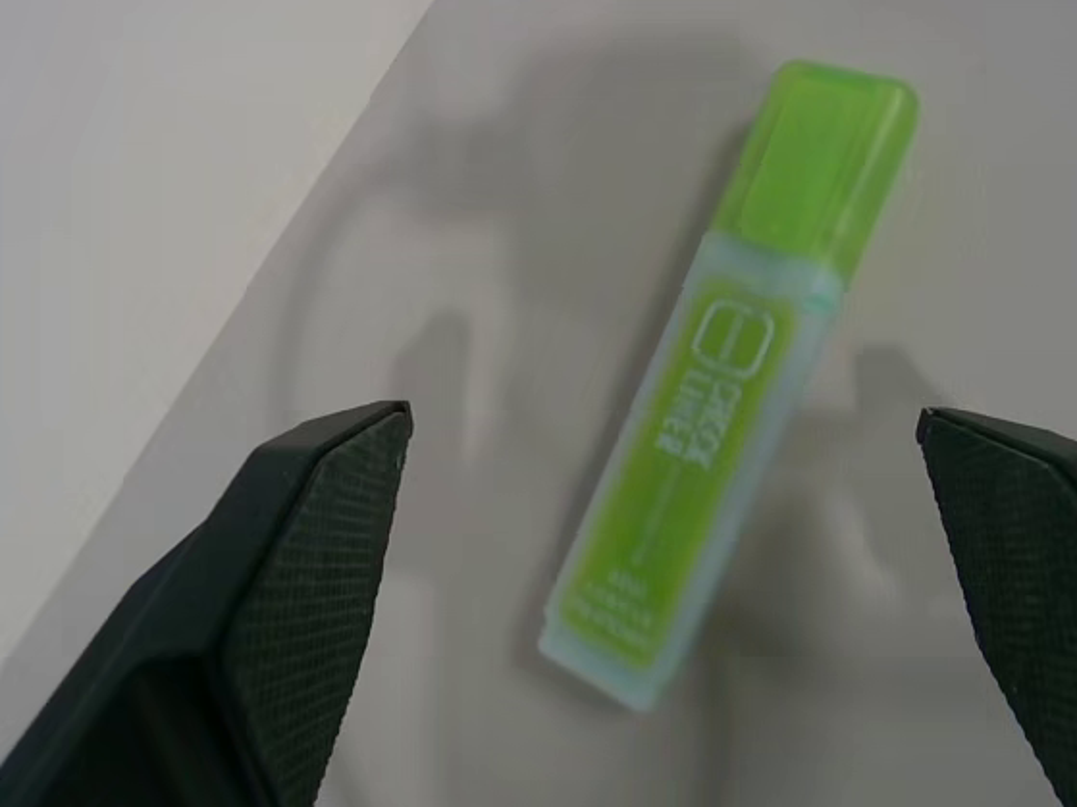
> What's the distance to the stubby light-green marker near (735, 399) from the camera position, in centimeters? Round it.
~12 centimeters
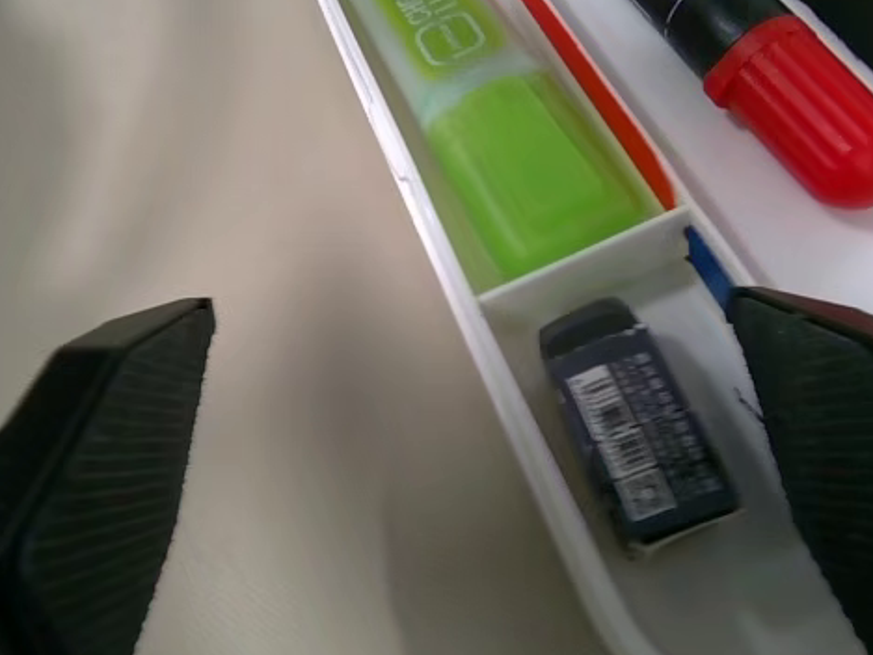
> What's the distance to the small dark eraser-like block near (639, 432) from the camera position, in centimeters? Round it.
~10 centimeters
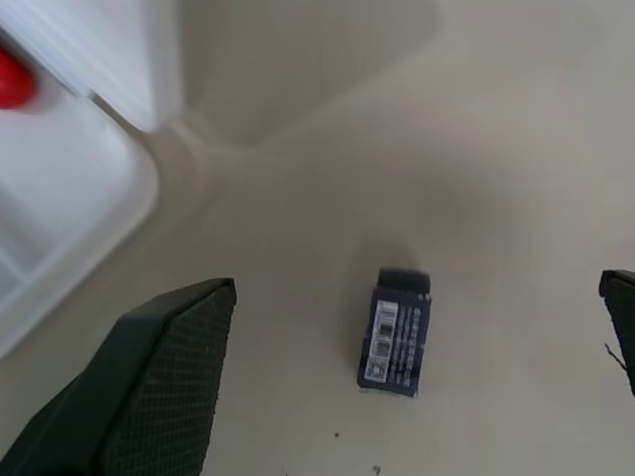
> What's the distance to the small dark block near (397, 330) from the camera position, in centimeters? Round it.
~14 centimeters
